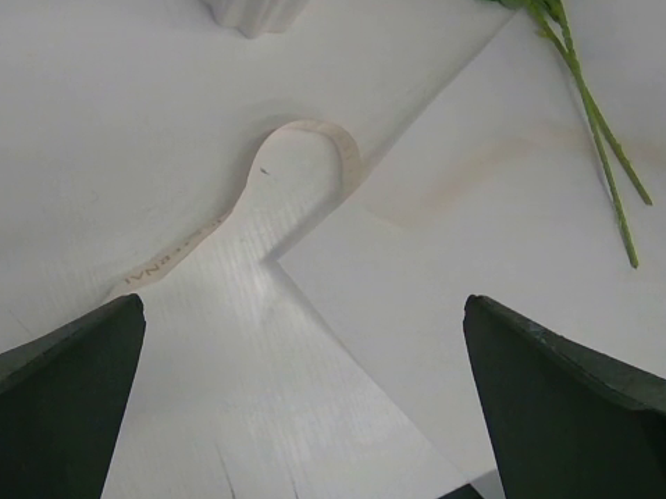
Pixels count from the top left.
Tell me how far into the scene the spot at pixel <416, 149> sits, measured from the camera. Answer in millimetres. That's 422 mm.
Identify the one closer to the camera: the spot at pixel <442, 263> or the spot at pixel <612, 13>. The spot at pixel <442, 263> sits closer.
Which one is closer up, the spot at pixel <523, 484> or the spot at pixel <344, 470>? Pretty sure it's the spot at pixel <523, 484>.
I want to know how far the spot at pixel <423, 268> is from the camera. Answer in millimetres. Roughly 419 mm.
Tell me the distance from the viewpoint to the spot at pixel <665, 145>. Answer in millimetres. That's 515 mm.
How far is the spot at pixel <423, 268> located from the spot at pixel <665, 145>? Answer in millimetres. It's about 281 mm.
